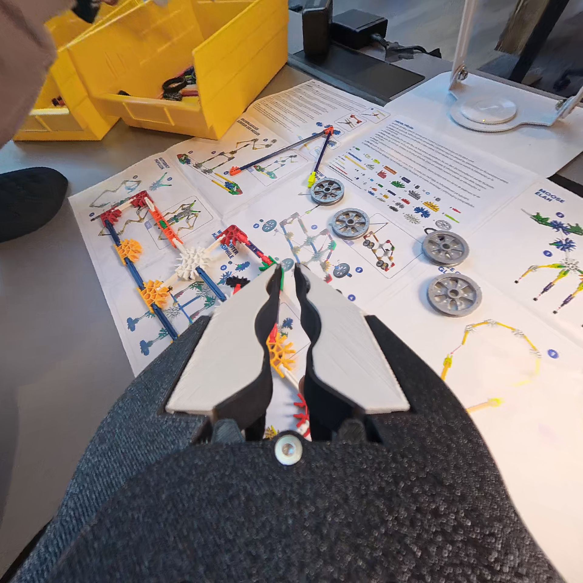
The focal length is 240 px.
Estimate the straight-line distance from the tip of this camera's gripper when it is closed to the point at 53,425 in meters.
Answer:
0.23

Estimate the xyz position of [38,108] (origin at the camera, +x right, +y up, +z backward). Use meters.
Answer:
(-0.482, 0.349, -0.466)

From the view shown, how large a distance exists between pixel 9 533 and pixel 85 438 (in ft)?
0.21

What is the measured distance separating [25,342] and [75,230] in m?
0.14

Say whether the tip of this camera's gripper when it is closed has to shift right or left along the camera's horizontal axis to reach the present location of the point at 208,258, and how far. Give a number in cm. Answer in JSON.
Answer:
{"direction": "left", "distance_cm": 8.4}

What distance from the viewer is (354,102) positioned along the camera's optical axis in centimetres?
37.2

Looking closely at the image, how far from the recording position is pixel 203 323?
0.09m

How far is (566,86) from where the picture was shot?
1.44m

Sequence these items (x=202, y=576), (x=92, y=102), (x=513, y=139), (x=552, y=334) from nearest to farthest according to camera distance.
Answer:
(x=202, y=576) < (x=552, y=334) < (x=513, y=139) < (x=92, y=102)

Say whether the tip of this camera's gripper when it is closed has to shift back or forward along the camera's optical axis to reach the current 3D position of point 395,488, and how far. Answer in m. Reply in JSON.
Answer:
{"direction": "back", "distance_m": 0.107}

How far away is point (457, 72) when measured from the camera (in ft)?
1.09

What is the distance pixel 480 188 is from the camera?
0.861 ft

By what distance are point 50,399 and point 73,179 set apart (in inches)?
12.54

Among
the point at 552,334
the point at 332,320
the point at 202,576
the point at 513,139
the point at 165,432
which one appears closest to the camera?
the point at 202,576

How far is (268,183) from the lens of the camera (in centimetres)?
30.3

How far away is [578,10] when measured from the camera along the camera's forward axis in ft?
6.33

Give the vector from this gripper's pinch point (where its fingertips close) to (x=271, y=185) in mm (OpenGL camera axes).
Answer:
(-24, 116, -149)

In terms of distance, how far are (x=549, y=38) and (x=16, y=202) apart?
313.3 centimetres

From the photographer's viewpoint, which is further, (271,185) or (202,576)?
(271,185)

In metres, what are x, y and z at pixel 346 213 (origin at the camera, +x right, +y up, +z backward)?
(0.060, 0.084, -0.263)

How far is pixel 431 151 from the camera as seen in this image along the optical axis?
0.977 ft

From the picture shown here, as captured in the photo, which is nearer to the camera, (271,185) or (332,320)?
(332,320)

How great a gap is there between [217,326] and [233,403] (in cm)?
3.2

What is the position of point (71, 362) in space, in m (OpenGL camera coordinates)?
(-0.197, -0.064, -0.219)

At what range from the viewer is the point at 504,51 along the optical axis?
1.71 metres

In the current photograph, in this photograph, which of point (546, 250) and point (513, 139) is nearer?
point (546, 250)

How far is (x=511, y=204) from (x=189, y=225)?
343mm
